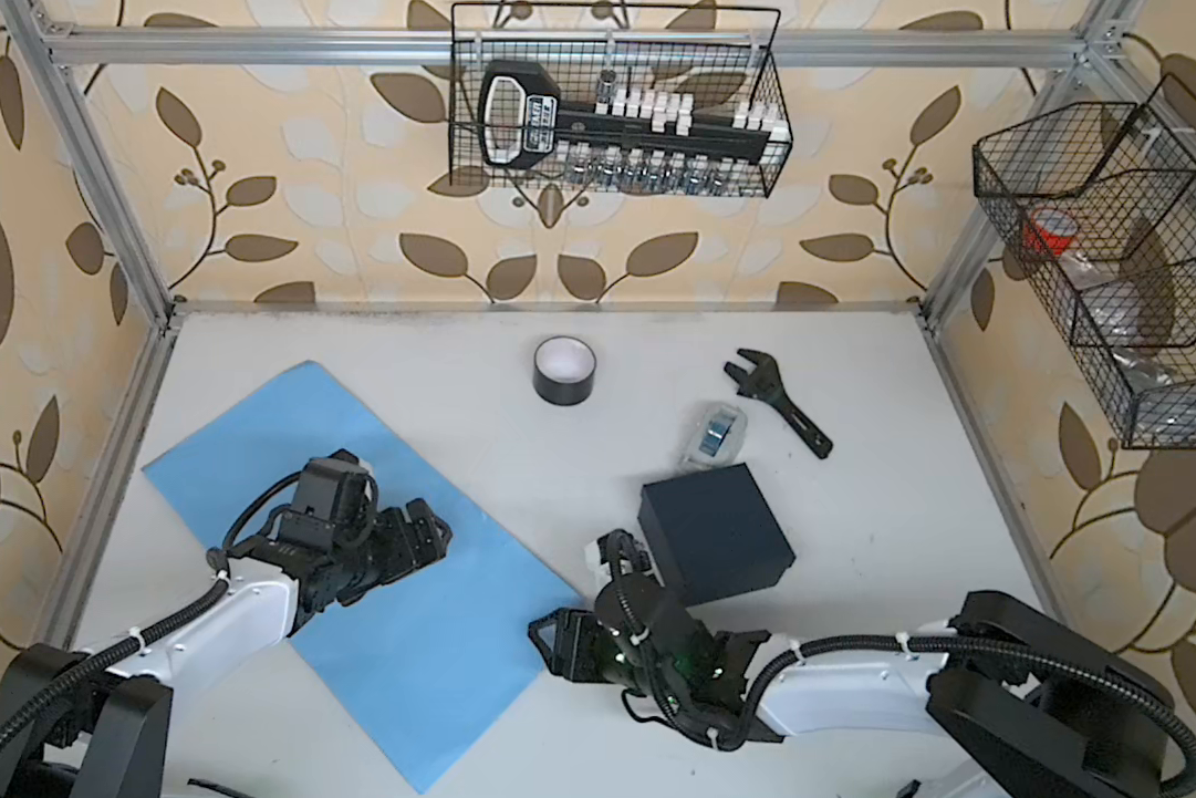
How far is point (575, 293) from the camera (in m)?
1.254
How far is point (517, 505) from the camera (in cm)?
101.0
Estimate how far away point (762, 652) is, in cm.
64.2
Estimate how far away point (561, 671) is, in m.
0.782
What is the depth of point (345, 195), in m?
1.110
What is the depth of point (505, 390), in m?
1.135
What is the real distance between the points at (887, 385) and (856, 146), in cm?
33.0
